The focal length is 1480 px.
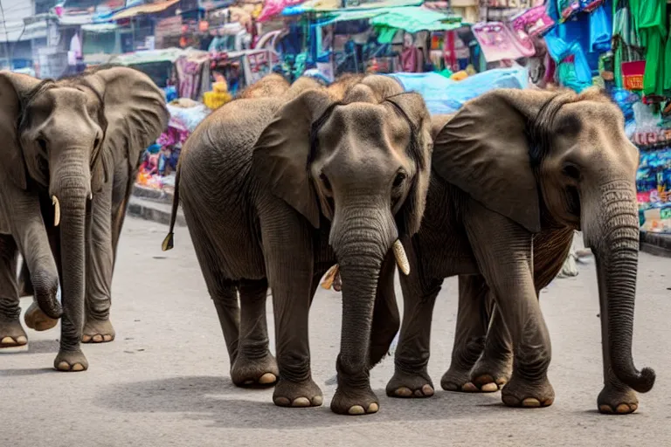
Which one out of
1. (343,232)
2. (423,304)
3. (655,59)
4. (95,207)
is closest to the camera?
(343,232)

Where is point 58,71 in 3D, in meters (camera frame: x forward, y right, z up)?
(34.09, -6.38, 3.50)

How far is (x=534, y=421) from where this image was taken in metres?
6.93

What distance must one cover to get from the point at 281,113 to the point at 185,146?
4.89 feet

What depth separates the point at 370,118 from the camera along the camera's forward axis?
22.6 feet

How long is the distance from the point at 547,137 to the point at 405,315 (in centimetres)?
132

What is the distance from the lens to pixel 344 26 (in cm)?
2516

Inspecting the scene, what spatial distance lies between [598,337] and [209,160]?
318cm

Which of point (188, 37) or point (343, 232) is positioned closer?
point (343, 232)

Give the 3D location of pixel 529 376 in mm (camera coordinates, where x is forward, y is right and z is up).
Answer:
(7258, 951, -750)

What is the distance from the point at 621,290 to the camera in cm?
675

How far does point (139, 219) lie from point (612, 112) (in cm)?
1496

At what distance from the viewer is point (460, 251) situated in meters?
7.90

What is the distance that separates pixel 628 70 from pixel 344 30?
409 inches

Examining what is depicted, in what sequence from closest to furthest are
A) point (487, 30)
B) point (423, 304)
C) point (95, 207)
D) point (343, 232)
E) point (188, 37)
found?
1. point (343, 232)
2. point (423, 304)
3. point (95, 207)
4. point (487, 30)
5. point (188, 37)

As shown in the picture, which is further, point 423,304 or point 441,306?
point 441,306

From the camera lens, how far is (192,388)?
8.13 m

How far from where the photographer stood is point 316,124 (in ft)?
23.5

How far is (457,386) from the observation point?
806cm

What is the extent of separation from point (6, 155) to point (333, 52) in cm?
1628

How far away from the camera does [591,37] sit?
1633 cm

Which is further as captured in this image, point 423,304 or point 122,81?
point 122,81

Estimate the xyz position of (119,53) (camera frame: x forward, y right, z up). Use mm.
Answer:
(32156, -4689, 3685)
